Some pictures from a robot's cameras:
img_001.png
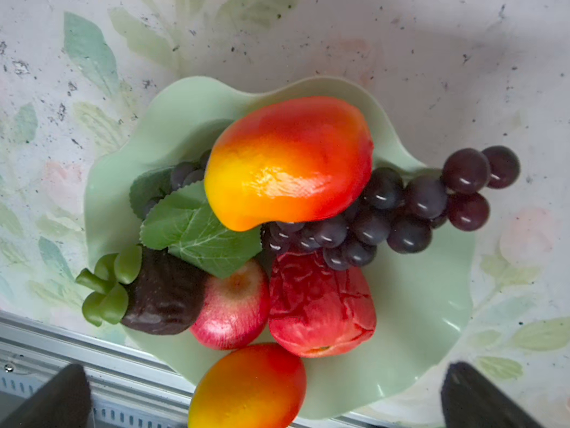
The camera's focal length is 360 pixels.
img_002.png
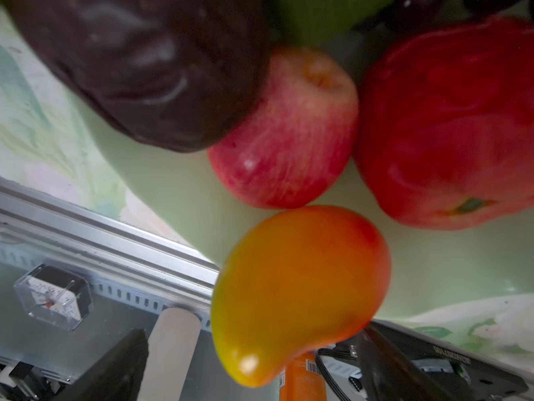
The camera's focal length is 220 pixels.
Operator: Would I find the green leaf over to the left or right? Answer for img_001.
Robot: left
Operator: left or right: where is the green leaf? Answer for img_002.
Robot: right
